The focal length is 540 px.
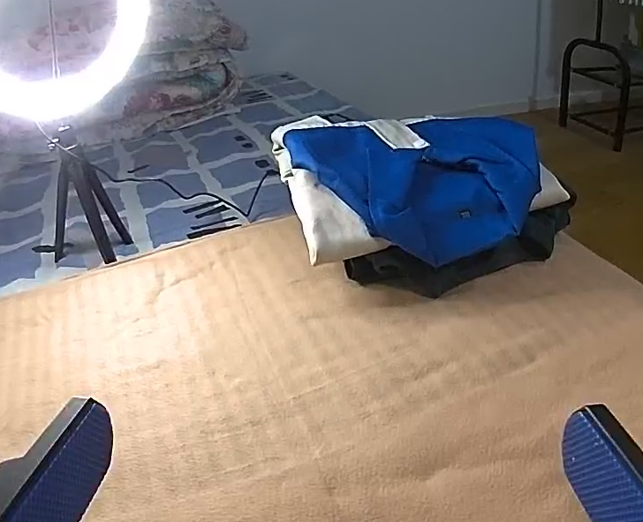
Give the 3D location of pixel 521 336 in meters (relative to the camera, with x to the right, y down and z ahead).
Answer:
(0.209, 0.079, 0.536)

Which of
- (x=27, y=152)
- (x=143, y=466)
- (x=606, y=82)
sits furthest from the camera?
(x=606, y=82)

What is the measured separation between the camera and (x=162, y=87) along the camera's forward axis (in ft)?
3.980

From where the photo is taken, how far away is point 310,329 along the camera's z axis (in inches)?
22.62

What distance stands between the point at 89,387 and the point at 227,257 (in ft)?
0.872

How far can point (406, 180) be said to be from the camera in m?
0.574

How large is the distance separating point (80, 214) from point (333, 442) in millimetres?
659

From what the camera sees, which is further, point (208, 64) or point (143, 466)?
point (208, 64)

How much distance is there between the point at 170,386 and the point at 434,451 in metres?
0.261

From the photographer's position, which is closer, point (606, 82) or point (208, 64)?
point (208, 64)

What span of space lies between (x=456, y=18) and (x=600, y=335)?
1791mm

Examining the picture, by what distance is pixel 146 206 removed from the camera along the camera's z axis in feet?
2.999

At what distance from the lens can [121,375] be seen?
52.8 cm

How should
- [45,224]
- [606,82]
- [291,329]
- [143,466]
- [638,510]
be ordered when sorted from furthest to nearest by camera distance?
[606,82] > [45,224] > [291,329] > [143,466] > [638,510]

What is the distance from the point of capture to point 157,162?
1.105 metres

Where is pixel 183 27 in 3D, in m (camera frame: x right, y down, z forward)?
(-0.326, -0.544, 1.156)

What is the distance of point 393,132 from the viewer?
2.107 feet

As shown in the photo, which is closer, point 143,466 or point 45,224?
point 143,466

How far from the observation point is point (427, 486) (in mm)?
391

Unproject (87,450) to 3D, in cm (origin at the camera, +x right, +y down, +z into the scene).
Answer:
(-4.8, 3.9, 9.8)

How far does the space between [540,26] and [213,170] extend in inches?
73.15

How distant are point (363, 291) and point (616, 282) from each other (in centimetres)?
31.7

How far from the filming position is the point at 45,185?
1.047 m
